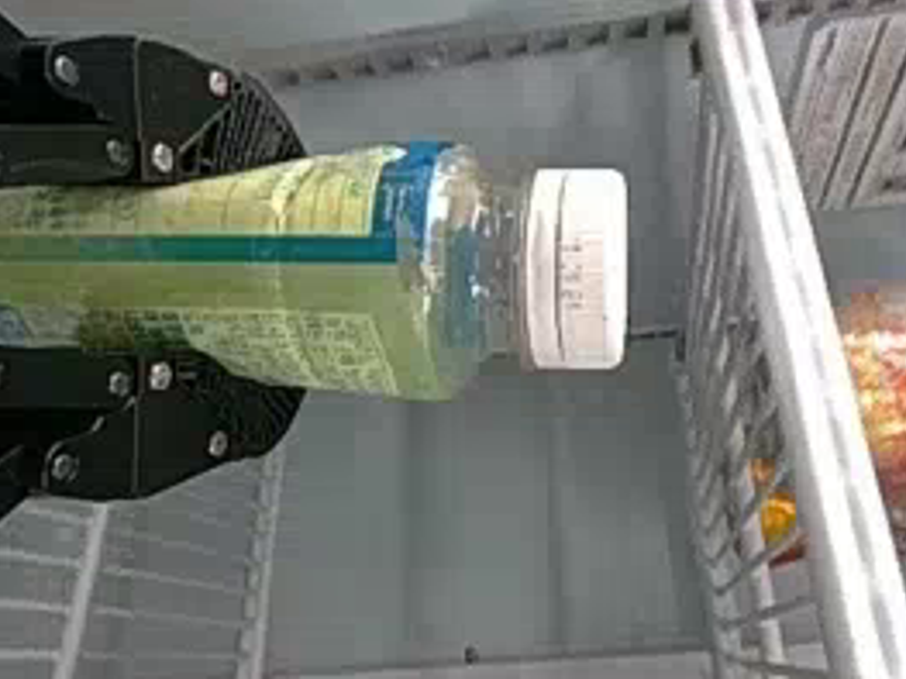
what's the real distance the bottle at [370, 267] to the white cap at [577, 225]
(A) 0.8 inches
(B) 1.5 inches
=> B
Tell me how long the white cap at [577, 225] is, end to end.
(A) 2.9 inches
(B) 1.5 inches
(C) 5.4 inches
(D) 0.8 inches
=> B
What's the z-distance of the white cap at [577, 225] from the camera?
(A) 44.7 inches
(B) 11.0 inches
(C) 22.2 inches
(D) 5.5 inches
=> D
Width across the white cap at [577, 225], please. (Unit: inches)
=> 0.7 inches
